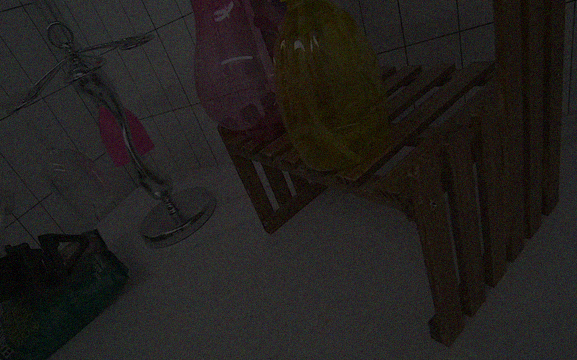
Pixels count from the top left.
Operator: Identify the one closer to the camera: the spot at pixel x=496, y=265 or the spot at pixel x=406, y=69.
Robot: the spot at pixel x=496, y=265
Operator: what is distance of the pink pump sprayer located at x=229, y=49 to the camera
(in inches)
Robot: 14.3 in
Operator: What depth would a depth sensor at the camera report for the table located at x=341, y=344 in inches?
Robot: 13.1 in
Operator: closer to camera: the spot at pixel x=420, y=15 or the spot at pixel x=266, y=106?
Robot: the spot at pixel x=266, y=106
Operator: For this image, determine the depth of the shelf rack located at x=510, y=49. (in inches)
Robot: 9.9 in
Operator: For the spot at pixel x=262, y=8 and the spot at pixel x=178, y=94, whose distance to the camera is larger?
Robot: the spot at pixel x=178, y=94
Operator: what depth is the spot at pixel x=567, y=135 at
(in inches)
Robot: 18.5 in
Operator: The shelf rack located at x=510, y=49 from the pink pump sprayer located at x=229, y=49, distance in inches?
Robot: 9.7 in
